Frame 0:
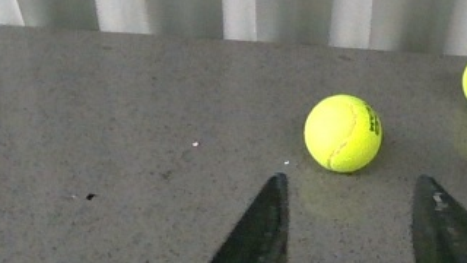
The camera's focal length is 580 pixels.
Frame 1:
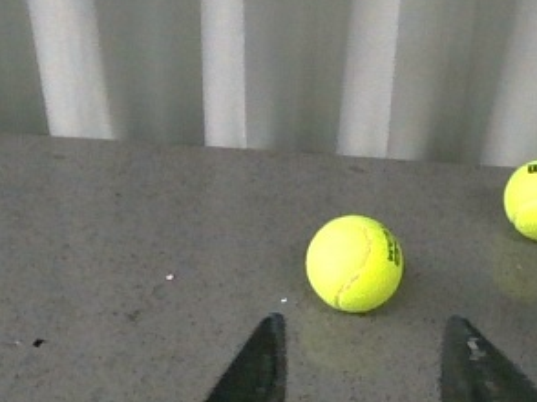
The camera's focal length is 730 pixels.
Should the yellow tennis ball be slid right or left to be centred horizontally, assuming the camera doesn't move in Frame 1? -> left
